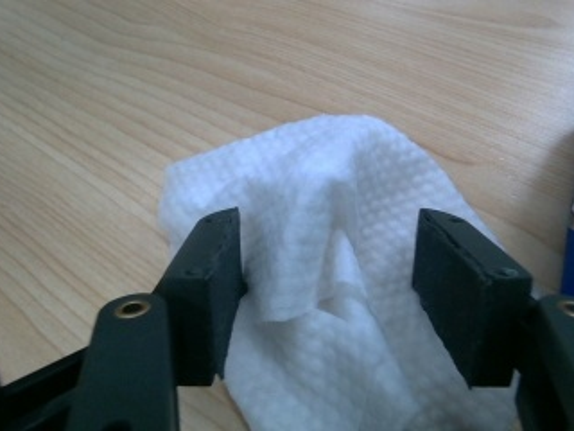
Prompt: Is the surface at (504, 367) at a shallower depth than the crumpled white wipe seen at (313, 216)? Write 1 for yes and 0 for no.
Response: 1

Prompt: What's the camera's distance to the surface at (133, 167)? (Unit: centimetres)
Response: ~14 centimetres.

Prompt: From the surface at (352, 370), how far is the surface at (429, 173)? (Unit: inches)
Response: ~2 inches.

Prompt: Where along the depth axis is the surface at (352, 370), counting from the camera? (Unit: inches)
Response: ~3 inches.

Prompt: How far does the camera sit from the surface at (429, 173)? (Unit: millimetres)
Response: ~109 millimetres.

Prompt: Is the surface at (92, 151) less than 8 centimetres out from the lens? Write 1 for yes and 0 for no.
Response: 0

